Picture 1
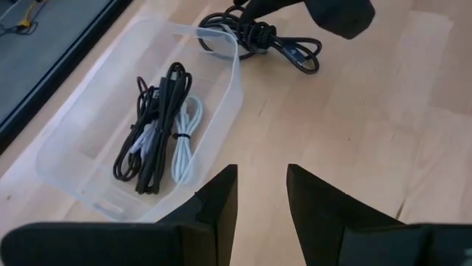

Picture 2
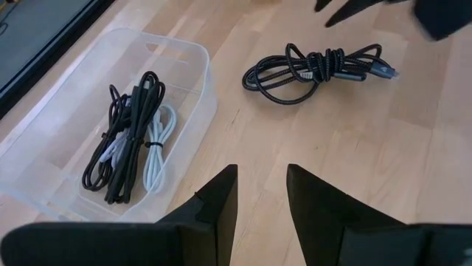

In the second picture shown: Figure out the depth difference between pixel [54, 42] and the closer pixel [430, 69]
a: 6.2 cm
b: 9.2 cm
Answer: b
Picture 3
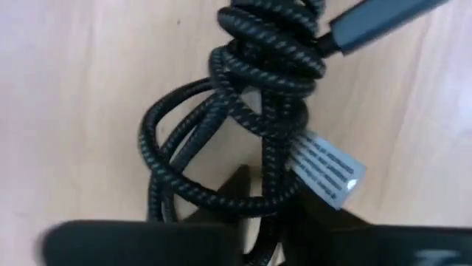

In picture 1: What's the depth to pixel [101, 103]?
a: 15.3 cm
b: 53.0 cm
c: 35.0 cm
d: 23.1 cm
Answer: c
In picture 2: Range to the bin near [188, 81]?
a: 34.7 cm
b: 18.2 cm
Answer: a
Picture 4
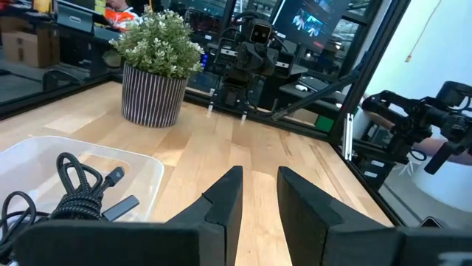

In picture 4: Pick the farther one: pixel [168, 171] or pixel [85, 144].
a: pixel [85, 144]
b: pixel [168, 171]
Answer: b
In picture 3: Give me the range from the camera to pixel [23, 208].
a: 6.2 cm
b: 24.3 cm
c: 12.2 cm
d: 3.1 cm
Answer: c
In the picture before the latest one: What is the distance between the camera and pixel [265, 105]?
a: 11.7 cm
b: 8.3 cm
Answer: b
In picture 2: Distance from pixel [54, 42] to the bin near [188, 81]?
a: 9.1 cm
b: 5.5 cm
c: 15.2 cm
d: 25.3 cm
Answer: d
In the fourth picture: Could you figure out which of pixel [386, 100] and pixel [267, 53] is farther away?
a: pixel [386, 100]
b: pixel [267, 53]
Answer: a
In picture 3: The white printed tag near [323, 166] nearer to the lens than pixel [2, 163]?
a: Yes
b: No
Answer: a
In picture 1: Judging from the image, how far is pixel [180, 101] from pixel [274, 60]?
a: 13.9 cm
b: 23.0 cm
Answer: a
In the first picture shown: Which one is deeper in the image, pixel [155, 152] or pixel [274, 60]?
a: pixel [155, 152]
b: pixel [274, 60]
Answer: b
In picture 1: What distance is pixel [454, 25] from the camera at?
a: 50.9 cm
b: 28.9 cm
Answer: b
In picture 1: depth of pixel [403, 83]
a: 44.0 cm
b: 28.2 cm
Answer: b
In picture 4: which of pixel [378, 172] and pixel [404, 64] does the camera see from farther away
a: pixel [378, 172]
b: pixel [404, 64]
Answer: b
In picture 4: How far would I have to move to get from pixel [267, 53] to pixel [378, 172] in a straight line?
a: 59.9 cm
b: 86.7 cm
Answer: a
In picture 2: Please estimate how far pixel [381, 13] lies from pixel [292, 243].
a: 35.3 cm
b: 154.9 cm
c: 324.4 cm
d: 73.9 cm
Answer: a
